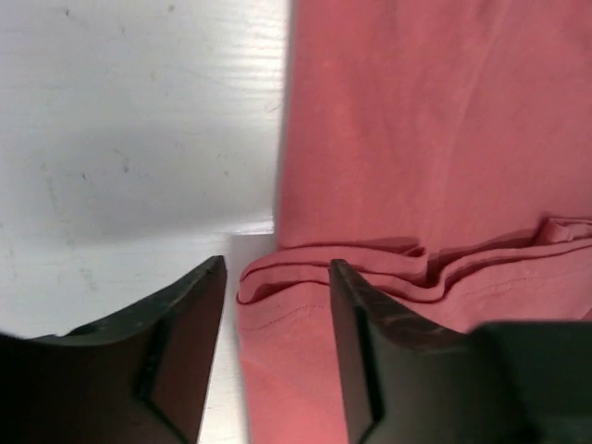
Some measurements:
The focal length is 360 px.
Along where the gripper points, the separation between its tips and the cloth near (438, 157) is 6.5 centimeters.
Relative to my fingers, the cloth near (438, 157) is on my right.
